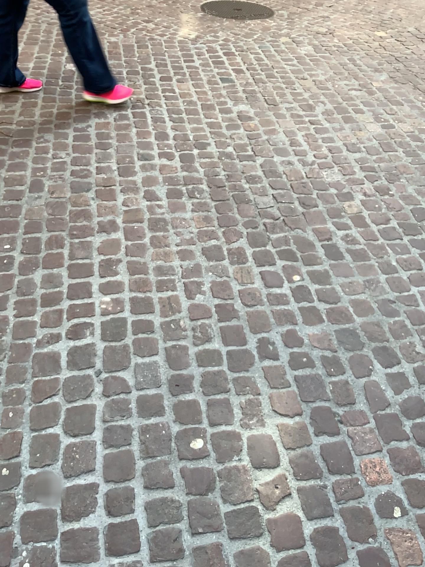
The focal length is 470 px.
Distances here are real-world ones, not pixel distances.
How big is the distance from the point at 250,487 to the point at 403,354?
0.76 m

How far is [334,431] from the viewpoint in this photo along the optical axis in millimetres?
1487

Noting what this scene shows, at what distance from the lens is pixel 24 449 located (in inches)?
55.1

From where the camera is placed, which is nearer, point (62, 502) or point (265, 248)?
point (62, 502)

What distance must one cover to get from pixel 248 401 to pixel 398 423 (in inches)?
19.2

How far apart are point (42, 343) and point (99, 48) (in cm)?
180

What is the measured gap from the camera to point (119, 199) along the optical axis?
7.24 feet

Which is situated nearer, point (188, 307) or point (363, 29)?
point (188, 307)

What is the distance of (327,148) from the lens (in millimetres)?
2701

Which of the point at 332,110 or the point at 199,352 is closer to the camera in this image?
the point at 199,352

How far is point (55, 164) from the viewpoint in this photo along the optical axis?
7.72 ft

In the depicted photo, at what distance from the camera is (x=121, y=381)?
1562 millimetres

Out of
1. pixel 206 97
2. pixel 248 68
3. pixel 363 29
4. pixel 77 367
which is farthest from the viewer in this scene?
pixel 363 29

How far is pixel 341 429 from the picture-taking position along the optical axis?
149 centimetres

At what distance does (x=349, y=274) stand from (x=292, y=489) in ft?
3.14

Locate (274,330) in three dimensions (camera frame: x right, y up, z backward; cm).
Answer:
(23, -18, -176)

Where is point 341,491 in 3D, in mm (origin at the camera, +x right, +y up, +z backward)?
(366, -602, -1359)

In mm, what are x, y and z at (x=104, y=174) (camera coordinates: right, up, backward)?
(-538, 526, -2326)

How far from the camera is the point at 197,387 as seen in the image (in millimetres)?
1564

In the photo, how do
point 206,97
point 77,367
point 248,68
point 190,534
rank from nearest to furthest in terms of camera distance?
point 190,534 < point 77,367 < point 206,97 < point 248,68

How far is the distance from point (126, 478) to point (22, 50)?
314 centimetres

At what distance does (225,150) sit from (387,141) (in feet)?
3.26

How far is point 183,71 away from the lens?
3.33 metres
